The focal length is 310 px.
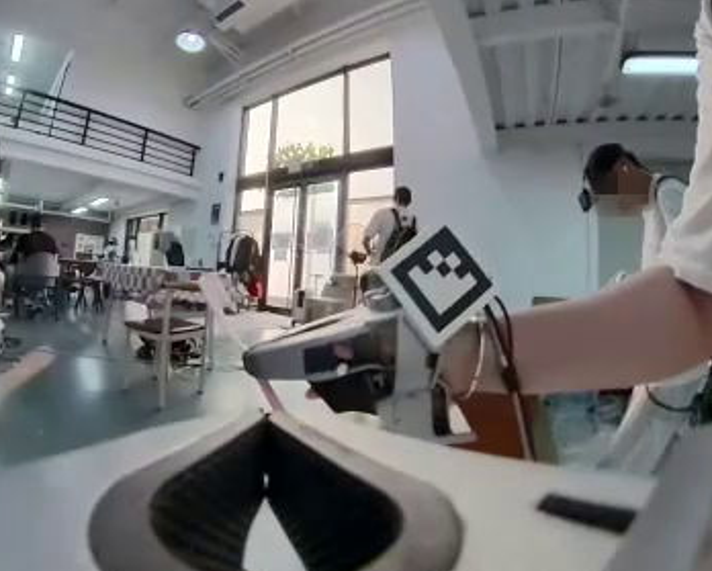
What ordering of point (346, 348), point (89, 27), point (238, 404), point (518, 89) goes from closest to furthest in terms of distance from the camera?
point (346, 348) < point (238, 404) < point (518, 89) < point (89, 27)

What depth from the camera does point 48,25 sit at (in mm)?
2449

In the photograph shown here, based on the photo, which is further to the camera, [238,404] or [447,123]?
[447,123]

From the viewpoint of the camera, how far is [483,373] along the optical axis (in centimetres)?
24.1

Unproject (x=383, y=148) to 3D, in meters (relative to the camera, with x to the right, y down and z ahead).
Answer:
(0.470, -1.996, 4.384)

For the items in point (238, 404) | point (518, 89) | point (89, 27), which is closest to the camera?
point (238, 404)

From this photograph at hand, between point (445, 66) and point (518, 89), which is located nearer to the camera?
point (518, 89)

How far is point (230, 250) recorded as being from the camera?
5.086 m

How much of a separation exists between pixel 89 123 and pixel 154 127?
1.317 m

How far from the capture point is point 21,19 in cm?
201.1

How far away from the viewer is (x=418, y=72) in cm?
386.7

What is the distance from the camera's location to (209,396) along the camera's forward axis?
1.672 metres

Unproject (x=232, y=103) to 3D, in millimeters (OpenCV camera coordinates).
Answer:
(-2387, -3792, 5358)

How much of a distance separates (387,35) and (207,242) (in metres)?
4.893

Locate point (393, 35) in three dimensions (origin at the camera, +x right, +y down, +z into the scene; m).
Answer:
(0.789, -3.733, 3.979)

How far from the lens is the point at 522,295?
3479 mm

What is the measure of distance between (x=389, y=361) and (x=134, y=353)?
2.627m

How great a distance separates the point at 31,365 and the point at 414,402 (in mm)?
2423

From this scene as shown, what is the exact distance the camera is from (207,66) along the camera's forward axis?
528.5 cm

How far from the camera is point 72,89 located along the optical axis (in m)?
3.307

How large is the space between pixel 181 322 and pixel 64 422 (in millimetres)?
836

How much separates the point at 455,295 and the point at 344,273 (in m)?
4.502

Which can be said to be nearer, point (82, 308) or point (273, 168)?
point (82, 308)
